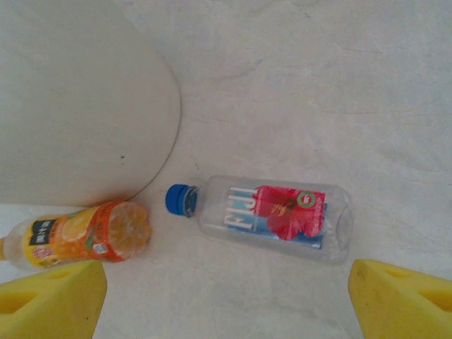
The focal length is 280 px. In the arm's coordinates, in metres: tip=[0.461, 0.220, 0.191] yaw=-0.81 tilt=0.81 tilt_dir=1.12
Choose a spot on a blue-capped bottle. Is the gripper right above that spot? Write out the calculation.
Blue-capped bottle: at (300, 219)
Spot straight below the gripper: (292, 260)
Offset right in the picture ≈ 0.015 m
Offset up in the picture ≈ 0.030 m
Picture right, in the arm's axes = (cos(yaw), sin(yaw)) = (cos(-0.81), sin(-0.81)) = (0.689, -0.724)
Picture up, in the arm's axes = (-sin(yaw), cos(yaw)) = (0.724, 0.689)
Move = offset right · picture right + offset up · picture up = 0.015 · (0.689, -0.724) + 0.030 · (0.724, 0.689) = (0.032, 0.010) m
New position = tip + move = (0.461, 0.220) + (0.032, 0.010) = (0.493, 0.230) m
Distance to move = √(0.032² + 0.010²) = 0.034 m
Lined up (within 0.02 m)? 0.034 ≥ 0.02, so no
